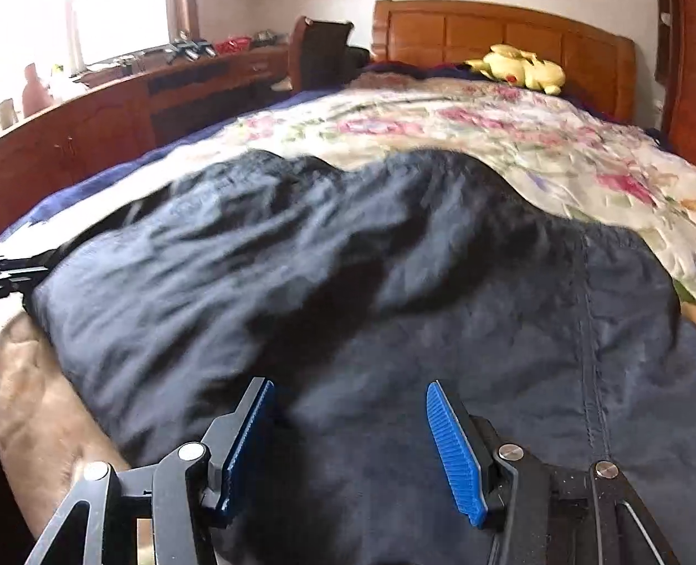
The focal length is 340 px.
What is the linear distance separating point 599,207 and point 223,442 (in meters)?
0.43

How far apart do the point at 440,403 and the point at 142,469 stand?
8.6 cm

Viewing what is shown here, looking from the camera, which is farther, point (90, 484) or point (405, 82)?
point (405, 82)

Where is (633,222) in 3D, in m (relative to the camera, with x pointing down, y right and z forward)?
(-0.075, 0.330, 0.293)

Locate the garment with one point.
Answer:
[409, 283]

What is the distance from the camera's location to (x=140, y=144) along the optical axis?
1.06 m

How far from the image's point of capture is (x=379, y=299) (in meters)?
0.17

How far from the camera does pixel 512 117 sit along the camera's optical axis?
876mm

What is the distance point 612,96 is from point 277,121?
160.1 cm

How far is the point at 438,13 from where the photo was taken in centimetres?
133.7

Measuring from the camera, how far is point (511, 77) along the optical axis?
117.7cm

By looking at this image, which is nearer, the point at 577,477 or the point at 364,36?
the point at 577,477

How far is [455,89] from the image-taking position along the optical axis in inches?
47.17

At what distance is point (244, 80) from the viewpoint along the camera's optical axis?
145.7 cm

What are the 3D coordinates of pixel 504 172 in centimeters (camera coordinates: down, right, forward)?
(-14.3, 20.0, 39.4)

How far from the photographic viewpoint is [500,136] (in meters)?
0.57

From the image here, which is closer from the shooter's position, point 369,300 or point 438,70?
point 369,300

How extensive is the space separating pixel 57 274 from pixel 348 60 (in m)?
1.66
